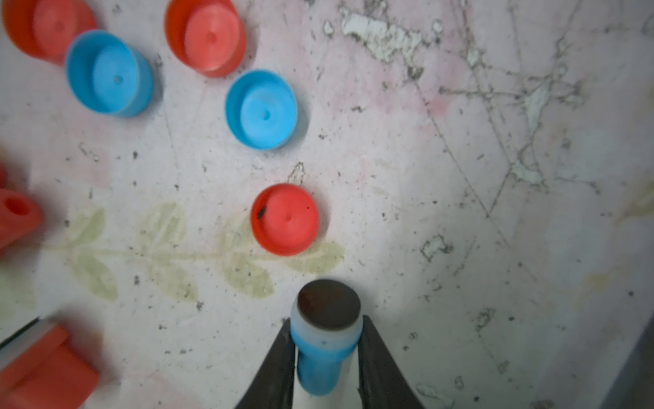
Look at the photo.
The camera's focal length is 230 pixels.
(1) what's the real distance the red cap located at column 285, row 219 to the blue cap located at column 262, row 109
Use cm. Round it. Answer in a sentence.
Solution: The direct distance between the red cap located at column 285, row 219 and the blue cap located at column 262, row 109 works out to 4 centimeters.
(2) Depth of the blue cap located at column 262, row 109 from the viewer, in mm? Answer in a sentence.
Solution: The z-distance from the camera to the blue cap located at column 262, row 109 is 88 millimeters.
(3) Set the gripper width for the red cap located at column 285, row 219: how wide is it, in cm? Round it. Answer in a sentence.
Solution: The estimated width of the red cap located at column 285, row 219 is 3 centimeters.
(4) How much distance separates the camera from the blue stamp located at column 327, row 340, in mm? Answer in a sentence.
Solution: In this image, the depth of the blue stamp located at column 327, row 340 is roughly 75 millimeters.
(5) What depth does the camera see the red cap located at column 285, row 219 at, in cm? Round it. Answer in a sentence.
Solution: The red cap located at column 285, row 219 appears at a camera distance of 9 centimeters.
